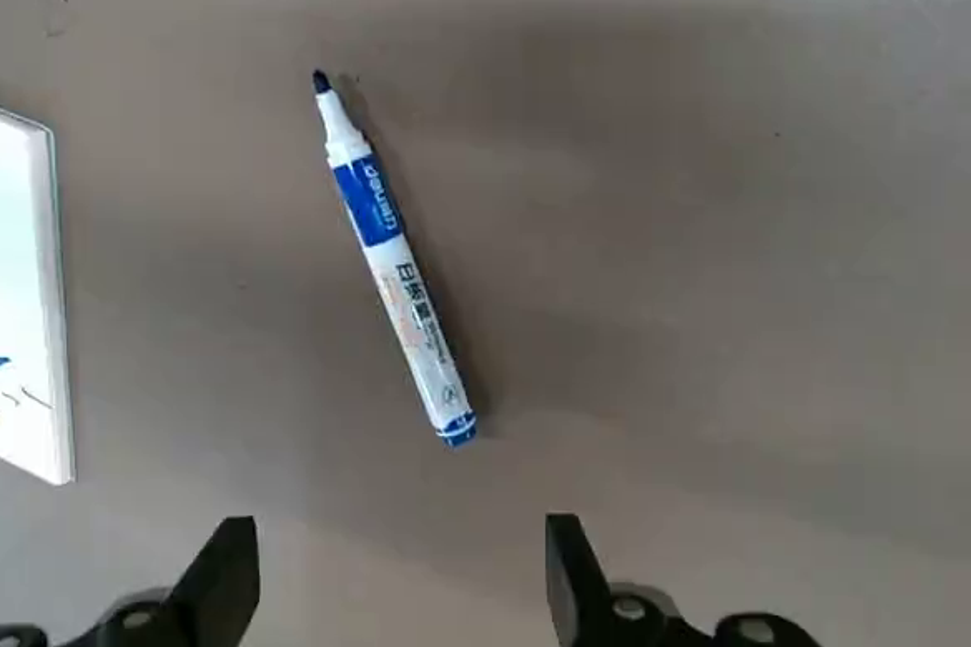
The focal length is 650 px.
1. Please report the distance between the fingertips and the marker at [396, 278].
8.6 cm in a straight line.
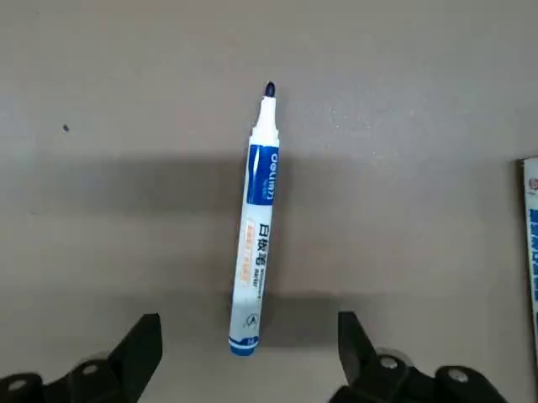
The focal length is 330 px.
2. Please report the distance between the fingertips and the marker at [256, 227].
4.3 cm in a straight line.
